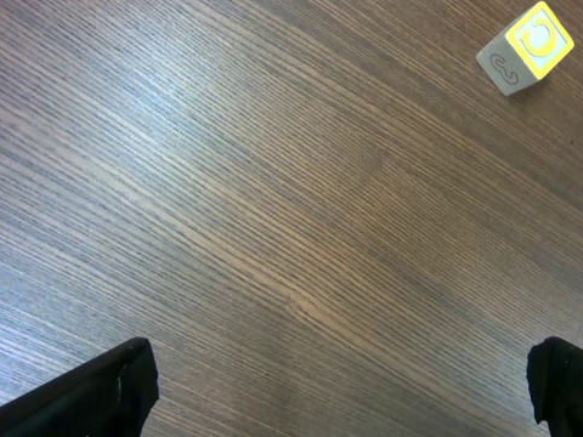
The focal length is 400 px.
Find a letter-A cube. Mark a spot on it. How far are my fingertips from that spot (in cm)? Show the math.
Where the fingertips would meet: at (346, 359), depth ≈ 9.5 cm
Letter-A cube: at (527, 49), depth ≈ 19.8 cm
Forward = object depth - fingertip depth = 19.8 - 9.5 = 10.3 cm
Right of the fingertips ≈ 9.1 cm
Down from the fingertips ≈ -12.0 cm
Total distance = √(forward² + right² + down²) = √(10.3² + 9.1² + (-12.0)²) = 18.2 cm
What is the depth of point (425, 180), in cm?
22.2
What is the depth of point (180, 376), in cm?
20.0
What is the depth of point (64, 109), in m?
0.188
